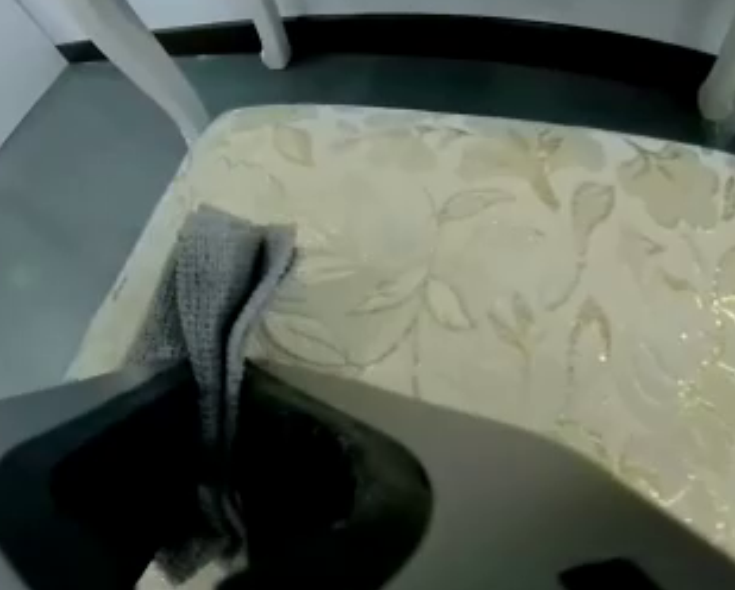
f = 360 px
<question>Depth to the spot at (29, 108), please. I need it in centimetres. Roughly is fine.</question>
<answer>83 cm.</answer>
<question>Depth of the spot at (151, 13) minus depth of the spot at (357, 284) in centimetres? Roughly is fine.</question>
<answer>54 cm.</answer>
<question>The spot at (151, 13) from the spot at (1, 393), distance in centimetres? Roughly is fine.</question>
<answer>114 cm.</answer>
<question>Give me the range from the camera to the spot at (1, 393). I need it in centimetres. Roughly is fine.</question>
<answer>60 cm.</answer>
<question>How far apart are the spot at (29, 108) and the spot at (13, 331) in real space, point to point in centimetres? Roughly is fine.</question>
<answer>95 cm.</answer>
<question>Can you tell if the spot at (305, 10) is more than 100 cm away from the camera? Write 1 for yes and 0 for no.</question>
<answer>0</answer>
